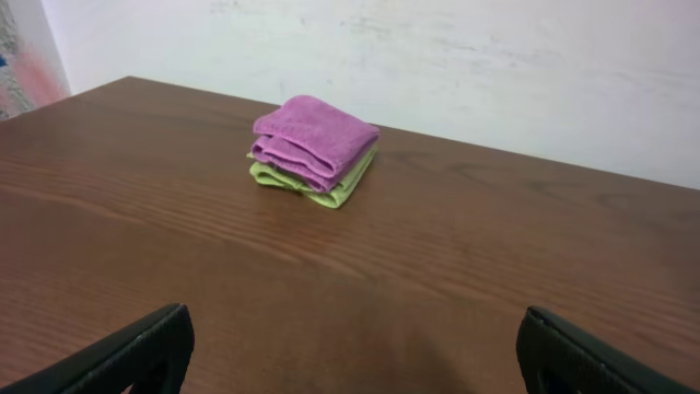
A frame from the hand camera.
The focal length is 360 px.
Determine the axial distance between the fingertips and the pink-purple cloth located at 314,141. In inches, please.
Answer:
Around 11.8 in forward.
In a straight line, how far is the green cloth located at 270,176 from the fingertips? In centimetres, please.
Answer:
Something like 33.6 cm.
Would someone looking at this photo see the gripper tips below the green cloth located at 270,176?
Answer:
Yes.
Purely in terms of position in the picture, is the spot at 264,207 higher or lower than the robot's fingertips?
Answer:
In the picture, the spot at 264,207 appears higher than the robot's fingertips.
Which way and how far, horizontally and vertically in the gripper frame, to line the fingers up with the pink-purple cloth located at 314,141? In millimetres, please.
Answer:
To line the gripper up with the pink-purple cloth located at 314,141 in its own frame, it should move 42 mm left and 42 mm down.
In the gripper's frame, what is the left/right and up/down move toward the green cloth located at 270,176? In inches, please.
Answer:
The alignment correction needed for the green cloth located at 270,176 in gripper coordinates is 3.8 in left and 3.4 in down.
